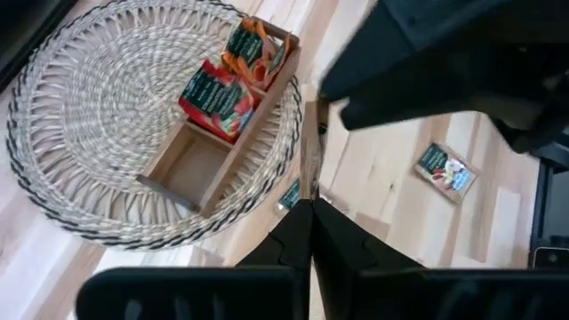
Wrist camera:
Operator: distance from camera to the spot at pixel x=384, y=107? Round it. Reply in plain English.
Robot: Relative to the camera, the spot at pixel x=384, y=107 sits at a depth of 13 centimeters.
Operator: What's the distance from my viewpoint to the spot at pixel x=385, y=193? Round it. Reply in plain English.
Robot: The depth at the spot at pixel x=385, y=193 is 38 centimeters.
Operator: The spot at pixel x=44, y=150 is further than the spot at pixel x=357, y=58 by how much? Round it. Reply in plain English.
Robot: The spot at pixel x=44, y=150 is farther from the camera than the spot at pixel x=357, y=58 by 25 centimeters.
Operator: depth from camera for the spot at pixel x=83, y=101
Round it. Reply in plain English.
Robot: Looking through the camera, the spot at pixel x=83, y=101 is about 37 centimeters away.
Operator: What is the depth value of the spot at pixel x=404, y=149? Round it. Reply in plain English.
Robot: The range from the camera to the spot at pixel x=404, y=149 is 40 centimeters.
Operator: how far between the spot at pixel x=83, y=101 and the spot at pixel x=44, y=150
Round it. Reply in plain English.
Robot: distance from the spot at pixel x=83, y=101 to the spot at pixel x=44, y=150 is roughly 8 centimeters
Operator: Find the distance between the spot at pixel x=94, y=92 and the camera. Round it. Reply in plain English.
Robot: The distance between the lens and the spot at pixel x=94, y=92 is 38 centimeters.
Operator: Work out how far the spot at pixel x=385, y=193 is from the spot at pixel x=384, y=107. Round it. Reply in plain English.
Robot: Taking depth into account, the spot at pixel x=385, y=193 and the spot at pixel x=384, y=107 are 28 centimeters apart.
